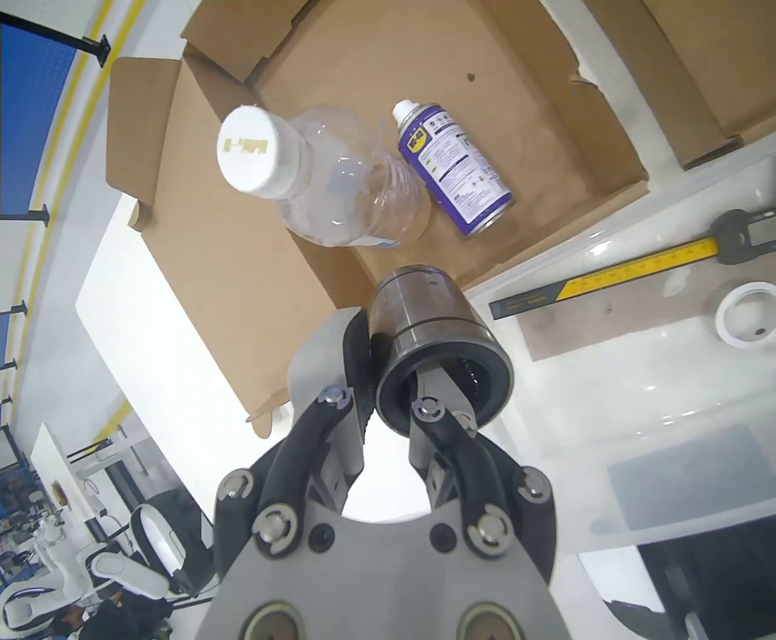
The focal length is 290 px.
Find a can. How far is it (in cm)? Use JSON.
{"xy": [455, 172], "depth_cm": 20.0}
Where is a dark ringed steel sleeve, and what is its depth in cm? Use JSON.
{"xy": [423, 314], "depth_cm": 11.9}
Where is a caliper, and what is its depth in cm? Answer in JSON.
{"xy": [637, 268], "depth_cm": 20.4}
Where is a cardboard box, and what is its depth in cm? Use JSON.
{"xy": [340, 74], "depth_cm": 25.1}
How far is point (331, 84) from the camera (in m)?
0.26
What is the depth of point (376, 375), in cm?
11.9
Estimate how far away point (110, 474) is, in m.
2.57
